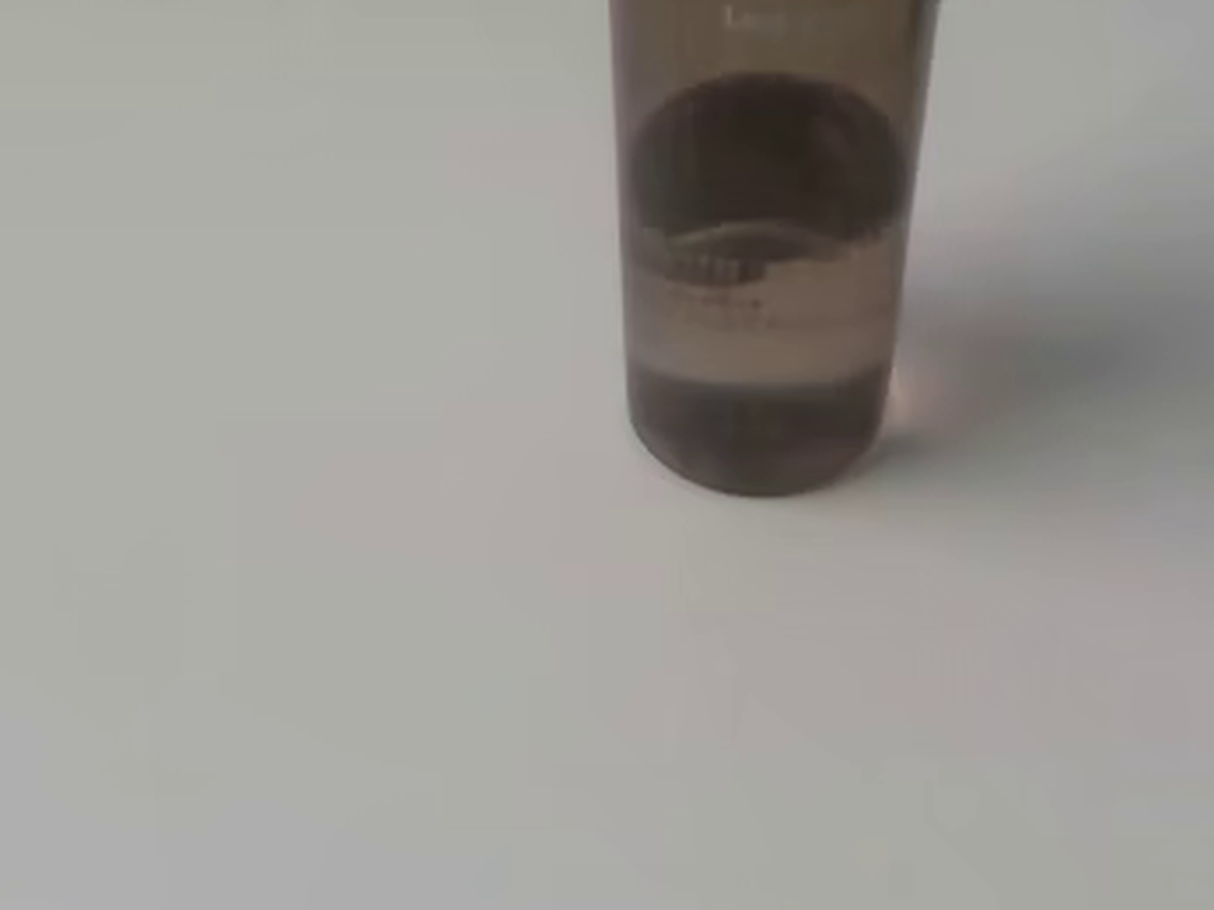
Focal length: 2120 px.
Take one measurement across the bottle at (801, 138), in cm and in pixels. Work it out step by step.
Physical size ~ 5.9 cm
Edges: (620, 138), (918, 138)
Size in pixels = 918 - 620 = 298 px
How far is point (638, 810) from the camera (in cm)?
43.6
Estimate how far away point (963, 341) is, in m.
0.52
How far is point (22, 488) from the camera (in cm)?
50.3
